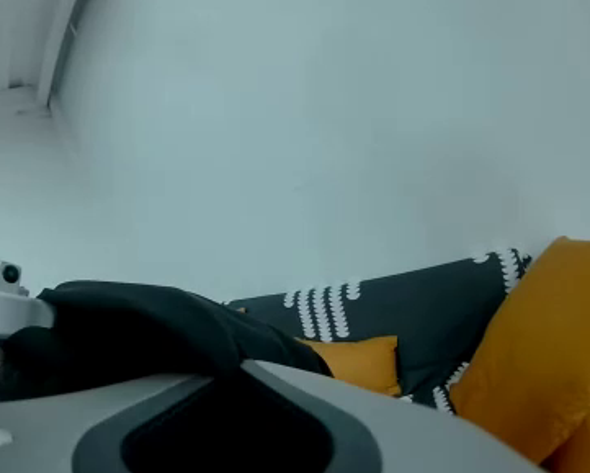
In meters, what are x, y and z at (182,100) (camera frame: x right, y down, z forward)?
(-0.515, -0.668, 1.026)

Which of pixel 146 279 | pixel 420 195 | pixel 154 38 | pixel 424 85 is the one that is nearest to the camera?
pixel 424 85

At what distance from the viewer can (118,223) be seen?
163.9cm

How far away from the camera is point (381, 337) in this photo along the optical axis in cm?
89.0

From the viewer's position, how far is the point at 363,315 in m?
0.941

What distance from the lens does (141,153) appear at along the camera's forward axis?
126.2 centimetres

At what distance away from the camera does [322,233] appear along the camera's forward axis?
3.259 feet

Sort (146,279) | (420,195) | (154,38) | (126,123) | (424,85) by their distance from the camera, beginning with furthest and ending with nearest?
(146,279)
(126,123)
(154,38)
(420,195)
(424,85)

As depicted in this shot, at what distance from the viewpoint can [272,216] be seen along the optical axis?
1.061 meters

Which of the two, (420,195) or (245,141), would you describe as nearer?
(420,195)

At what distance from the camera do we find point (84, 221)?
1665 millimetres

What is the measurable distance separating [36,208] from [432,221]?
2603 millimetres

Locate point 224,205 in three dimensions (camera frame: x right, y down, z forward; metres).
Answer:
(-0.332, -0.151, 1.143)

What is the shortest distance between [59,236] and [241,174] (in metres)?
1.745

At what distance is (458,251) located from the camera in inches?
31.50

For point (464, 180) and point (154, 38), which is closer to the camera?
point (464, 180)

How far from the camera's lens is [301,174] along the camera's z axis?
0.941 metres

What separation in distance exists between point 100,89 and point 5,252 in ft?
4.768

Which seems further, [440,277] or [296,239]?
[296,239]

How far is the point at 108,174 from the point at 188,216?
89.7 cm

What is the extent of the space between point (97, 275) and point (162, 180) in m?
1.170

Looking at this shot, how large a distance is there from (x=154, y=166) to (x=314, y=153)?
95.2 cm

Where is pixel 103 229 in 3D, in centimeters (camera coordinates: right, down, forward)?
(-165.9, -7.0, 175.6)
